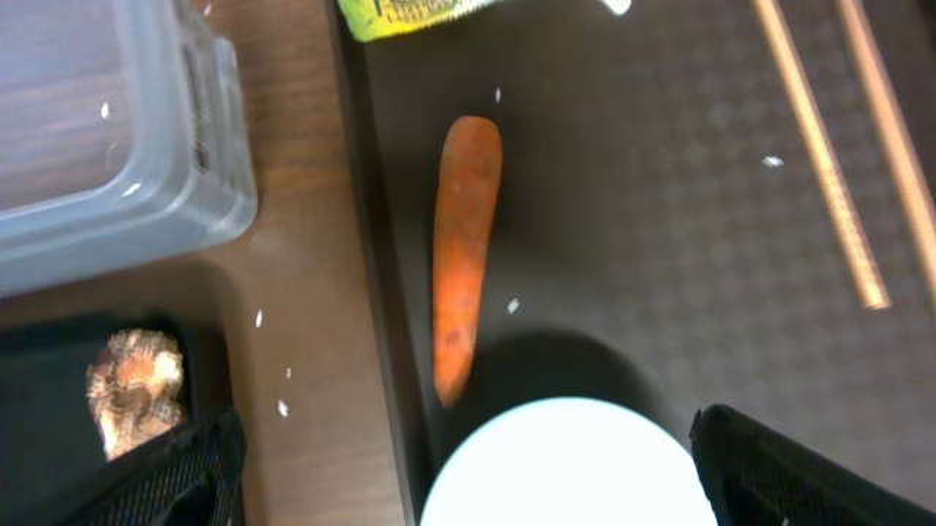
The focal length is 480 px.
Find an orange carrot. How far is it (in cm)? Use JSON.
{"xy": [470, 170], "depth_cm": 22.1}
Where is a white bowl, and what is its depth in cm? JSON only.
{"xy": [571, 462], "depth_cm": 19.7}
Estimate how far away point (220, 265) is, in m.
0.245
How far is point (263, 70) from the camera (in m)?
0.257
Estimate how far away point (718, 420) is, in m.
0.089
